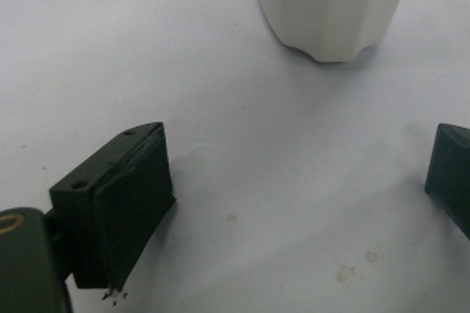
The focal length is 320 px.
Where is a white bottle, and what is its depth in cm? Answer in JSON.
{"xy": [328, 6], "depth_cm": 10.0}
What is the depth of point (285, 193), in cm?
10.2
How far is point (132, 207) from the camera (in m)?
0.073
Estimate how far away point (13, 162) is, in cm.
10.4
